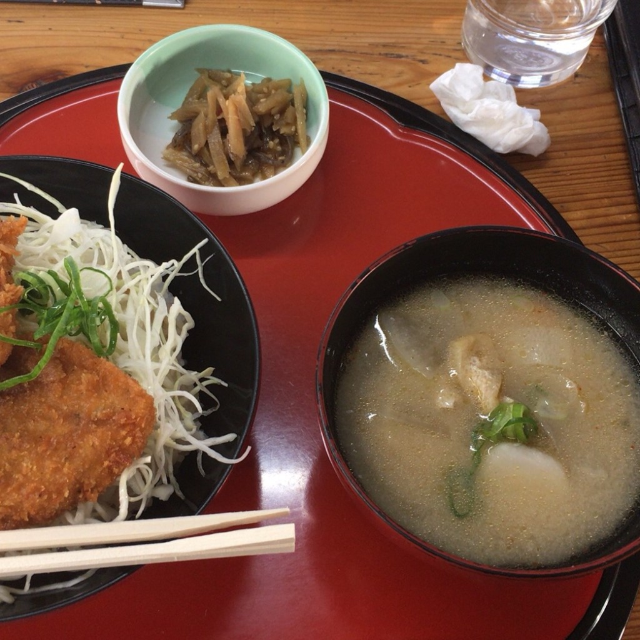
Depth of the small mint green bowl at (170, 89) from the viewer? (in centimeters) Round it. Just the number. 40
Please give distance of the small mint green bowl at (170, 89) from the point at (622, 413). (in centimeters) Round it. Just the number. 23
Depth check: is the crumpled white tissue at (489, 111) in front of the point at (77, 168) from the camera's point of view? No.
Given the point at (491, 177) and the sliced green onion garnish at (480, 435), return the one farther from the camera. point at (491, 177)
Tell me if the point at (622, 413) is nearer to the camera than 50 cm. Yes.
